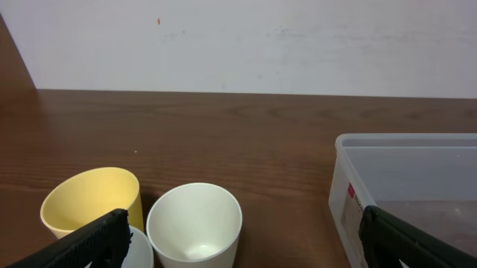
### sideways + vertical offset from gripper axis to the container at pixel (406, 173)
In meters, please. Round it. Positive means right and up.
[0.21, -0.10]

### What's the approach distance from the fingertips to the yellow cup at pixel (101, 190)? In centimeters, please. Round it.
13

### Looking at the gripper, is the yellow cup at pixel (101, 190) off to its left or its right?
left

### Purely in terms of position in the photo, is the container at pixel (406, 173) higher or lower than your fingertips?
higher

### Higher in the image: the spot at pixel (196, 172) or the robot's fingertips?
the spot at pixel (196, 172)

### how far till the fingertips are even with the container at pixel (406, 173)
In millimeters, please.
175

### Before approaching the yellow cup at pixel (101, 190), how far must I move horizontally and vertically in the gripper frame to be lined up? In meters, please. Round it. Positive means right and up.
[-0.14, -0.09]

